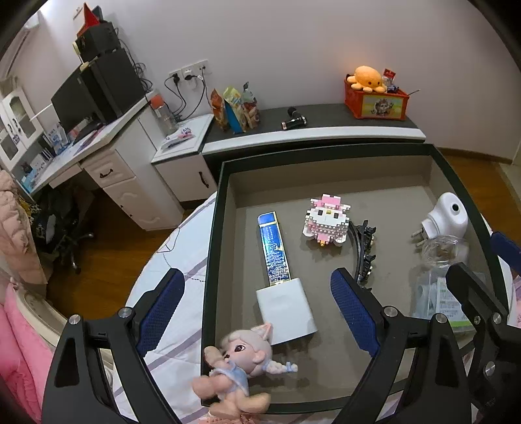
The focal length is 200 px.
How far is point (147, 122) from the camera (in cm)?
90.8
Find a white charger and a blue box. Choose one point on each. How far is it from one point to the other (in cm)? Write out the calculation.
White charger: pixel (287, 310), depth ~ 14.6 cm
Blue box: pixel (274, 249), depth ~ 18.8 cm
Offset in the image plane ~ 4.3 cm
Depth offset = 18.8 - 14.6 = 4.2 cm
Distance = sqrt(offset in the image plane**2 + depth offset**2) = sqrt(4.3**2 + 4.2**2) = 6.0 cm
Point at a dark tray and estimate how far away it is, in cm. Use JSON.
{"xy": [215, 228], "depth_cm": 17.4}
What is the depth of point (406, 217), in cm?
18.9
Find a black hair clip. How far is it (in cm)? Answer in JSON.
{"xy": [363, 254], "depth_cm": 16.6}
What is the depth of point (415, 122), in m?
0.972
